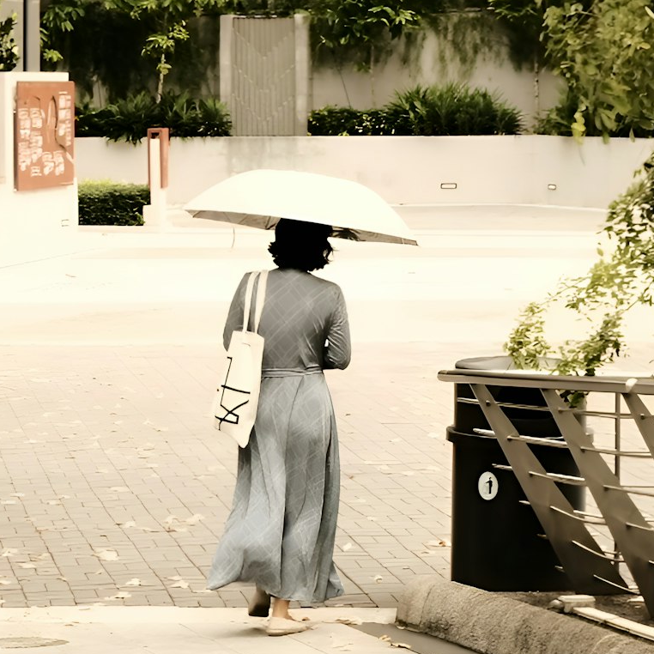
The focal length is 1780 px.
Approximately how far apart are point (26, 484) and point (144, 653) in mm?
3665

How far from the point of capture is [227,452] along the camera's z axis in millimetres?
10729

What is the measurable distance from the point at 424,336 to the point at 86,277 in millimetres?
6839

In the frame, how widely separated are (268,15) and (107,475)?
99.4 feet

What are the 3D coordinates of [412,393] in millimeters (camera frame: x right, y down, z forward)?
(625, 487, 13030)

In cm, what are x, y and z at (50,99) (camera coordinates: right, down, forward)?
(-391, -321, 2500)

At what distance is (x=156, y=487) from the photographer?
9648mm

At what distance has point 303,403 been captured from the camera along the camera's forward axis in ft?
22.0

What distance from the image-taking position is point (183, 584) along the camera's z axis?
25.1ft

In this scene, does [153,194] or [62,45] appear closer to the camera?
[153,194]

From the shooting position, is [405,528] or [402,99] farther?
[402,99]

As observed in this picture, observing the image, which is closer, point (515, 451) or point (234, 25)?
point (515, 451)

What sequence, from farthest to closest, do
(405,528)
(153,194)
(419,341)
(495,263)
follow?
(153,194), (495,263), (419,341), (405,528)

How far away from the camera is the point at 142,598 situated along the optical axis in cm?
743

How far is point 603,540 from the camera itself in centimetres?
819

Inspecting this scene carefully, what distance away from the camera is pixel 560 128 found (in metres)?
37.8

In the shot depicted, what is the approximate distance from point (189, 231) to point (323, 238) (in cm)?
2346

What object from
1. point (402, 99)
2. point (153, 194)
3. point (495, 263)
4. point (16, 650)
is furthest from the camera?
point (402, 99)

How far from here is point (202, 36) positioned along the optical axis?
129 feet

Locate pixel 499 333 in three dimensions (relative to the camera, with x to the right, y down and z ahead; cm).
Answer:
(159, 6, 1647)

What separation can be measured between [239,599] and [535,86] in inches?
1292

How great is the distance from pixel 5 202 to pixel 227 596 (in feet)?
54.7

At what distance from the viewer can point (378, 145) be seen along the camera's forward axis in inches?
1493
